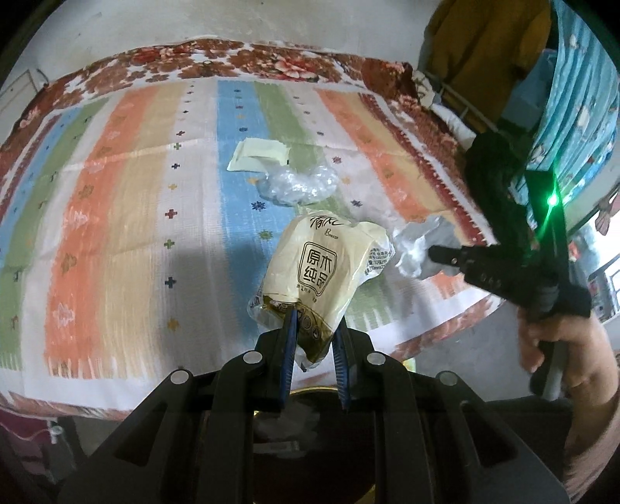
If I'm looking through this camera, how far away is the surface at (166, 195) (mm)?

328 millimetres.

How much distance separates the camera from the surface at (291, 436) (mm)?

371 millimetres.

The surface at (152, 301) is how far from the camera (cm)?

24.5 centimetres.

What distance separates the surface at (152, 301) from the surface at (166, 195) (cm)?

18.0 centimetres.

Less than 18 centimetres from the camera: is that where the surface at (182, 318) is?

No.

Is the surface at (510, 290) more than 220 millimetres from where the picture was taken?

No.

